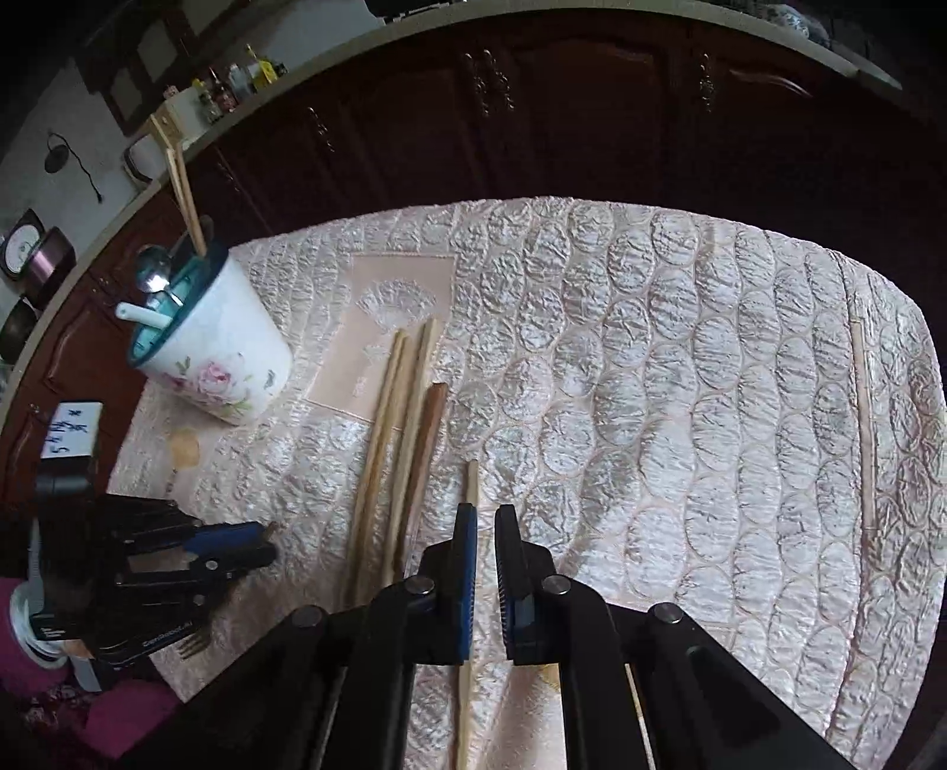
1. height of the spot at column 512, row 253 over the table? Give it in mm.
37 mm.
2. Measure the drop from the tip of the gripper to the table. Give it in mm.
50 mm.
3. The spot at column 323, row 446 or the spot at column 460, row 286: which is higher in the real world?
The spot at column 460, row 286.
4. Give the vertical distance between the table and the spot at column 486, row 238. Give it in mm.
44 mm.
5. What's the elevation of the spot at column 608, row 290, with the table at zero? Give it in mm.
25 mm.
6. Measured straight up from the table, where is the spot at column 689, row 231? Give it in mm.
51 mm.
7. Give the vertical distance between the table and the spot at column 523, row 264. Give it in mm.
32 mm.
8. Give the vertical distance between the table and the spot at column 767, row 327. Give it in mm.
25 mm.
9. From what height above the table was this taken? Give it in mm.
176 mm.
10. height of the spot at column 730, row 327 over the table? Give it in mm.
21 mm.
